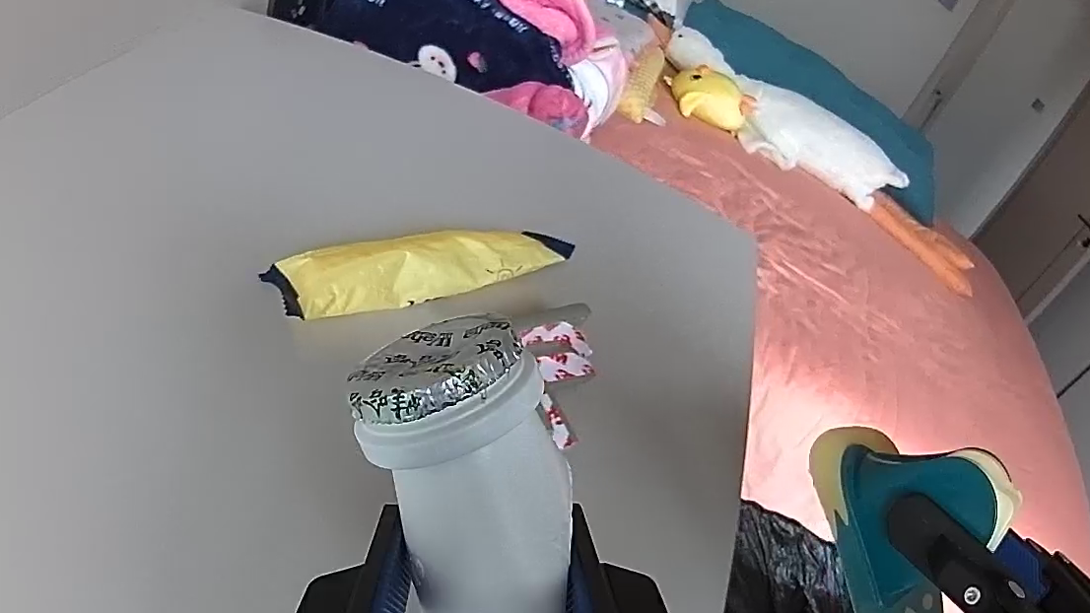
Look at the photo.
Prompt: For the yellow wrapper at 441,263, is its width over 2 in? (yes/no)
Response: no

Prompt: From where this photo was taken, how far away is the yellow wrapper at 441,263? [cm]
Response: 27.3

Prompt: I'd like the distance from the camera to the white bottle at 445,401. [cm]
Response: 9.5

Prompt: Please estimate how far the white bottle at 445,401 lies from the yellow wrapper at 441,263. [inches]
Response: 7.4

